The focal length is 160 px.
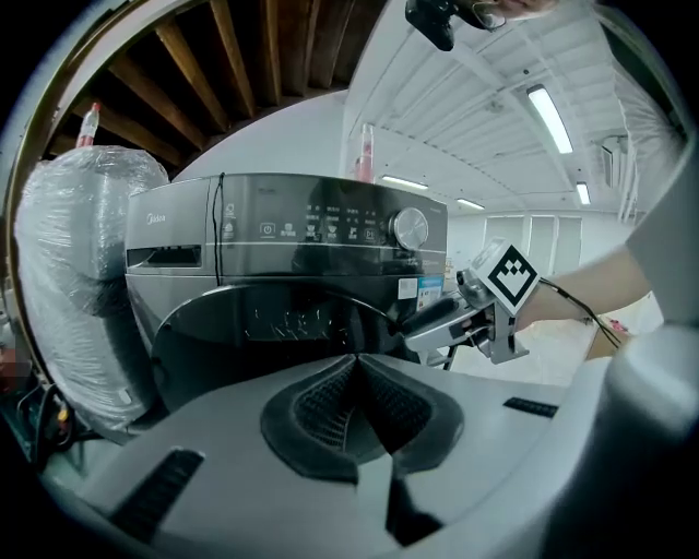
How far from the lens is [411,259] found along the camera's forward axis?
256 millimetres

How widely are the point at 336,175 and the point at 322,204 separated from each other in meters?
1.610

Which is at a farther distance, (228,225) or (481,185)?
(481,185)

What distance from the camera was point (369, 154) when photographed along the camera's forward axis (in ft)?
1.074

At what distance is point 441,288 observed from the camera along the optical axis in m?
0.287

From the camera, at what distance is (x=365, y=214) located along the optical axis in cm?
22.3

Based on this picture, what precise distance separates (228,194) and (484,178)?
15.507 ft

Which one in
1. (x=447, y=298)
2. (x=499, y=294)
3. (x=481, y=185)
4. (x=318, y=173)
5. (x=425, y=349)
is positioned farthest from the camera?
(x=481, y=185)

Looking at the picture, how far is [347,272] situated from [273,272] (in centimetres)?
9.9

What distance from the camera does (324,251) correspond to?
214 millimetres

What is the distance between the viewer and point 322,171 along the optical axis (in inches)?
57.24

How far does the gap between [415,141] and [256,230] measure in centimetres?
328.4

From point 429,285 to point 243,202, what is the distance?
1.025 ft

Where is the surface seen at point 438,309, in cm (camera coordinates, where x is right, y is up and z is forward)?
(12.2, -4.7, 21.2)

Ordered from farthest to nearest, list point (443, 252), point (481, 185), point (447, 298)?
point (481, 185)
point (443, 252)
point (447, 298)

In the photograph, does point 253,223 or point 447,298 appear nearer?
point 253,223

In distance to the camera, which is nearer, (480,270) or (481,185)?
(480,270)

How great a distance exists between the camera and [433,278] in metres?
0.276

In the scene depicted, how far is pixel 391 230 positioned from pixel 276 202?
6.46 inches

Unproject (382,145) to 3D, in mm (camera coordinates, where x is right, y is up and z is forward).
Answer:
(554, 2292, 2427)

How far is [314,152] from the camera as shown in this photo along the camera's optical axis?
4.493 feet

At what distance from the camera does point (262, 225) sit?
0.612 feet

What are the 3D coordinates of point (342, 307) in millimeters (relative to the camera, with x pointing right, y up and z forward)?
(-12, -43, 220)
